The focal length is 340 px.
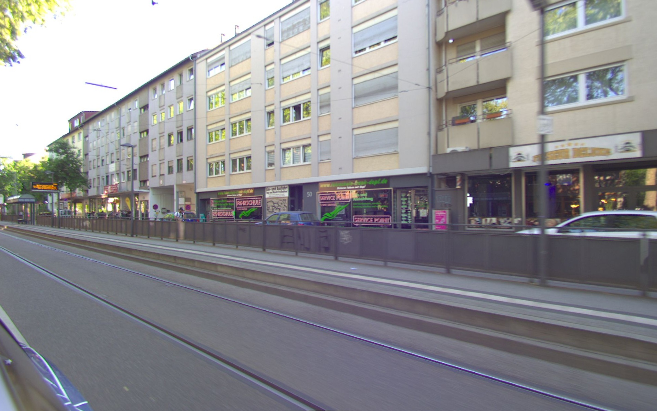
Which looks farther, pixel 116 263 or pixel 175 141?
pixel 175 141

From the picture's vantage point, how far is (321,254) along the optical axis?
8.85 meters

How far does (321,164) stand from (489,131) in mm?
9678

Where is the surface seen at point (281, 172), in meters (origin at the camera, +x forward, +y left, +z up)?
(23.28, 2.85, 2.10)

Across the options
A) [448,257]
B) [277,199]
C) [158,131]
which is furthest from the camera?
[158,131]

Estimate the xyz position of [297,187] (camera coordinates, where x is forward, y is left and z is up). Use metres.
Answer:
(23.42, 1.76, 1.15)

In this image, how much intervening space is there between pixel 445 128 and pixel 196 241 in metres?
11.6

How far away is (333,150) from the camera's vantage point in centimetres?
2015

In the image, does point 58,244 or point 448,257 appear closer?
point 448,257

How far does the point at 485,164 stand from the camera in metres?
12.9

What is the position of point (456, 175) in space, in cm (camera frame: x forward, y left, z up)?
(1581, -619, 131)

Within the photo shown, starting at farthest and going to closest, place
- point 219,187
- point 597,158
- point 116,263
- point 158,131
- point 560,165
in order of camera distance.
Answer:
point 158,131, point 219,187, point 560,165, point 597,158, point 116,263

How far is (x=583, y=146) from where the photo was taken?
10.9 meters

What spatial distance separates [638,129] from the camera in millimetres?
11420

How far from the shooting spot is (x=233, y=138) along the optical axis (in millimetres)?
27157

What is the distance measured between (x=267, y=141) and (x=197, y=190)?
9938mm

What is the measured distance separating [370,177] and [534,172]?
7.54 meters

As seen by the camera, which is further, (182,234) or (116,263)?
(182,234)

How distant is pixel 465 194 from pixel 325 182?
8.25m

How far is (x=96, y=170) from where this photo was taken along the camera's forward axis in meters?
50.3

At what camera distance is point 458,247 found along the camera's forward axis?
6.57 m

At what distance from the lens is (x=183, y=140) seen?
36.8 metres

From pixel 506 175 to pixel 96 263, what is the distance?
15391 millimetres
